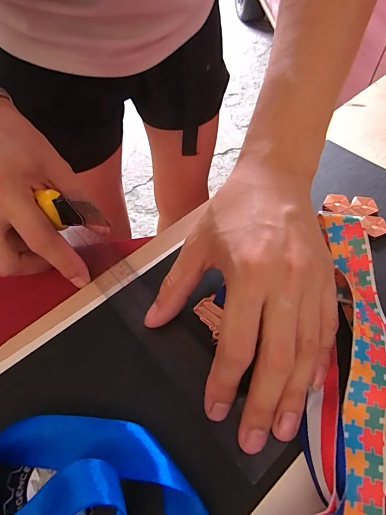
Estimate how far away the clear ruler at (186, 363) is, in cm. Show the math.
Edge pixels: (151, 269), (286, 446)
True size ~ 15.1 cm
Size in pixels = sqrt((286 - 151)**2 + (446 - 269)**2) = 223 px
Focal length ~ 330 px
Distance from the camera = focal length * true size / size in pixels = 330 * 15.1 / 223 = 22.3 cm
